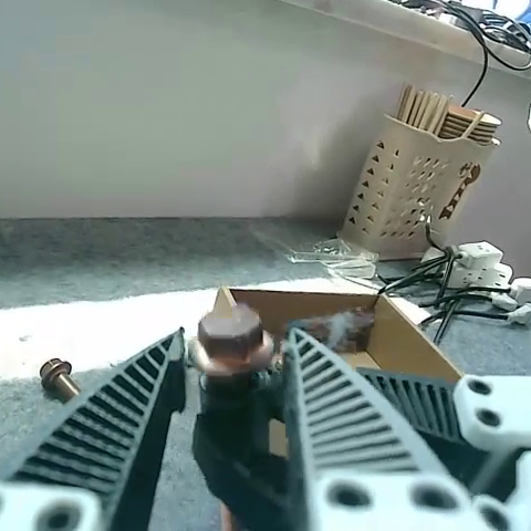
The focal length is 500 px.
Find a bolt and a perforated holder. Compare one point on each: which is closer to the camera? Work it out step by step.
Bolt: at (55, 381), depth ≈ 30.0 cm
Perforated holder: at (417, 176), depth ≈ 56.8 cm
Compare the depths: 30.0 < 56.8
Closer: bolt
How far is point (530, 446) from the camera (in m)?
0.105
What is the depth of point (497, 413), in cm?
11.4
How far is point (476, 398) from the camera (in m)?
0.119
